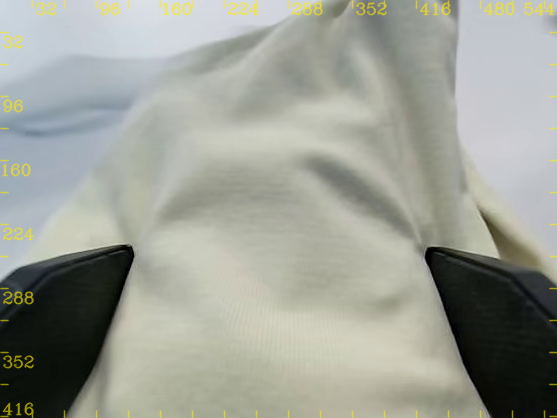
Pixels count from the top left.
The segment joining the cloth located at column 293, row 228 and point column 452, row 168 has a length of 5.9 centimetres.
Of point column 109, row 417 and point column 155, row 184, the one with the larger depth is point column 155, row 184.
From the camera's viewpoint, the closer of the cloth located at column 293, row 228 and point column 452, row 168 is the cloth located at column 293, row 228.
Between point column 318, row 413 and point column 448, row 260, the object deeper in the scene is point column 448, row 260.
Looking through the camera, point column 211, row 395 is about 5.9 centimetres away.
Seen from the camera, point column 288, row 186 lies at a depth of 8.5 centimetres.
